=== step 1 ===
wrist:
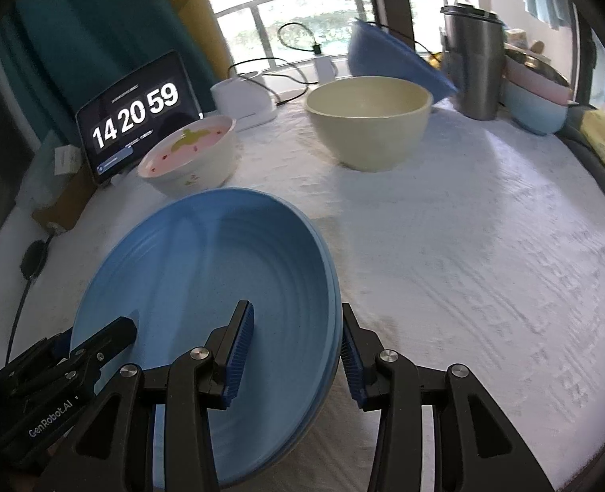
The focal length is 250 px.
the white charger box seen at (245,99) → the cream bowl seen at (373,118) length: 0.242 meters
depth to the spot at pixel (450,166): 0.188 meters
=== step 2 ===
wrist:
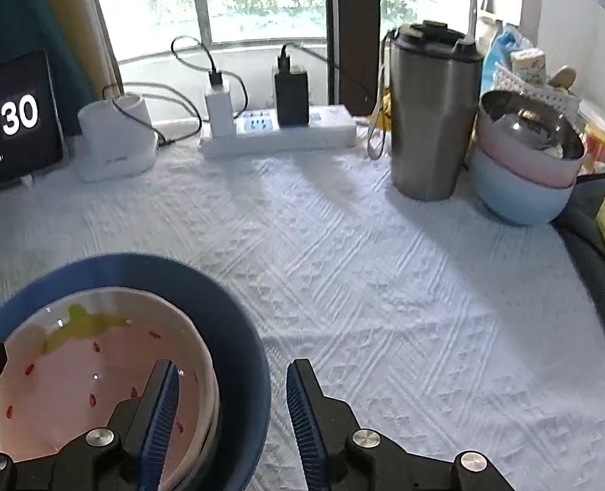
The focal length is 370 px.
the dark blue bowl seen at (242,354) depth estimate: 0.152 meters
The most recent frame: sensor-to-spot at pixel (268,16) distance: 1.680 meters
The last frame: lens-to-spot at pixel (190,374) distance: 0.152 meters
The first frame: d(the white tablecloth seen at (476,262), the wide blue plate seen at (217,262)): 0.173 meters
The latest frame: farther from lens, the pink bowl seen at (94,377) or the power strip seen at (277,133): the power strip
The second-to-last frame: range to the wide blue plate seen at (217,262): 0.161 meters
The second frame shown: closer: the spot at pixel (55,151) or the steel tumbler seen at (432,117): the steel tumbler seen at (432,117)
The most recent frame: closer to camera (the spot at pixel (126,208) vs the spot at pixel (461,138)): the spot at pixel (461,138)
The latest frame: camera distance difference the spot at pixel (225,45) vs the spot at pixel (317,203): 1.394 meters
